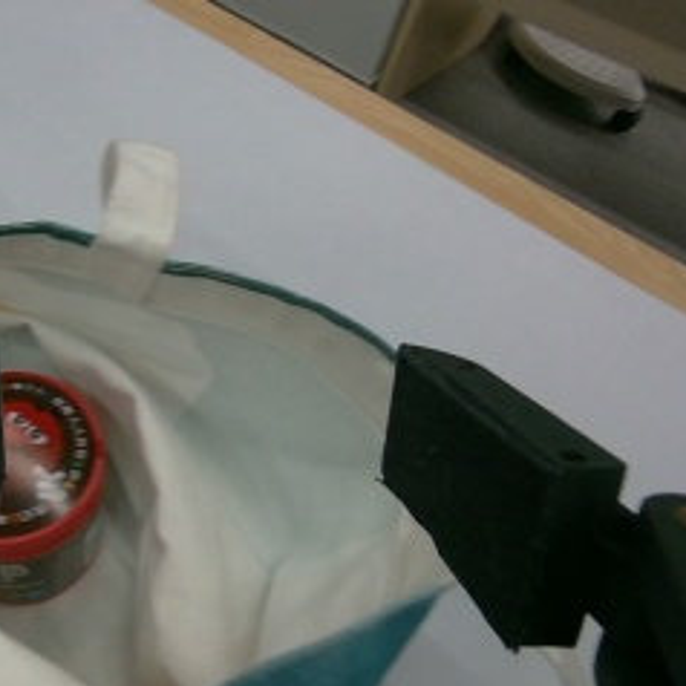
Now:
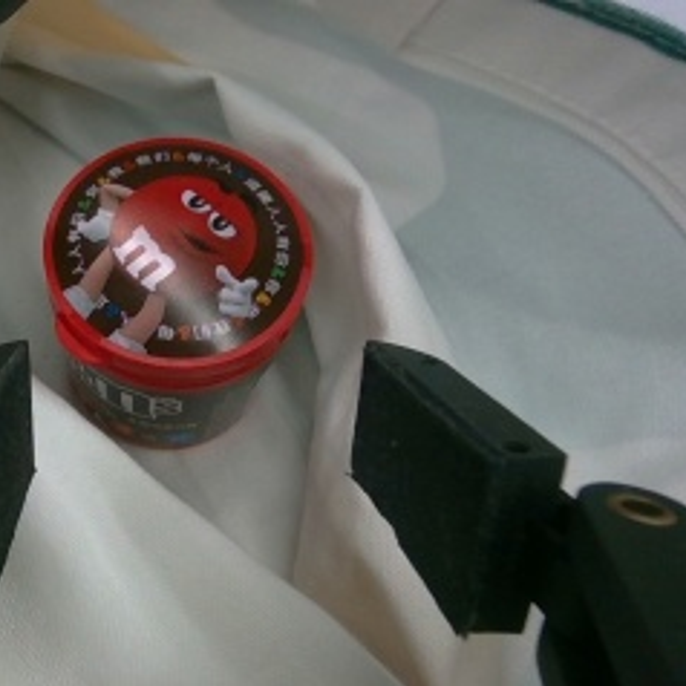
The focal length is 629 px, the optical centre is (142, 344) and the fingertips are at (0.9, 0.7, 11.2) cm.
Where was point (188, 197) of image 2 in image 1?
[12, 417]
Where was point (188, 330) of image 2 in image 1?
[18, 514]
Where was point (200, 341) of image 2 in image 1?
[28, 521]
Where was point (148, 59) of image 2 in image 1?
out of view
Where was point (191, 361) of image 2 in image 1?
[22, 538]
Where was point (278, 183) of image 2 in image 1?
[76, 397]
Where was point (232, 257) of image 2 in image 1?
[45, 458]
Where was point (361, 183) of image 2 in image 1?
[135, 389]
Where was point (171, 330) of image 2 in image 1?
[4, 516]
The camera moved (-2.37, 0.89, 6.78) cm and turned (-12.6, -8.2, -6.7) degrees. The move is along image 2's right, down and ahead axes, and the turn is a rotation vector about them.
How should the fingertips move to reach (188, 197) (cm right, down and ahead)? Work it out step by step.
Match in image 1: (12, 417)
Lens distortion: small
With the camera's turn undone = (12, 417) rotated by (12.6, 8.2, 6.7) degrees = (104, 268)
Disparity in x = 104 - 188 = -84 px
Pixels from centre = 104 - 142 = -38 px
Depth = (focal length * move right - pixels from centre * move ahead) / disparity = (629 * (-2.37) - (-38) * 6.78) / (-84) = (-1490.73 - (-257.64)) / (-84) = -1233.09 / (-84) = 14.7 cm
Right of the camera = (x - centre x) * depth / focal length = (188 - 142) * 14.7 / 629 = 1.1 cm
Down from the camera = (y - centre y) * depth / focal length = (197 - 344) * 14.7 / 629 = -3.4 cm
From the fingertips = (right, down, depth) - fingertips = (1.1, -3.4, 14.7) - (0.9, 0.7, 11.2) = (0.2, -4.1, 3.5) cm
Would the fingertips close on that exact spot? no
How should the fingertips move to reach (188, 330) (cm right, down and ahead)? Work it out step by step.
Match in image 1: (18, 514)
Lens distortion: small
With the camera's turn undone = (18, 514) rotated by (12.6, 8.2, 6.7) degrees = (102, 360)
Disparity in x = 102 - 188 = -86 px
Pixels from centre = 102 - 142 = -40 px
Depth = (focal length * move right - pixels from centre * move ahead) / disparity = (629 * (-2.37) - (-40) * 6.78) / (-86) = (-1490.73 - (-271.2)) / (-86) = -1219.53 / (-86) = 14.2 cm
Right of the camera = (x - centre x) * depth / focal length = (188 - 142) * 14.2 / 629 = 1.0 cm
Down from the camera = (y - centre y) * depth / focal length = (330 - 344) * 14.2 / 629 = -0.3 cm
From the fingertips = (right, down, depth) - fingertips = (1.0, -0.3, 14.2) - (0.9, 0.7, 11.2) = (0.1, -1.0, 3.0) cm
Would the fingertips close on that exact spot? no
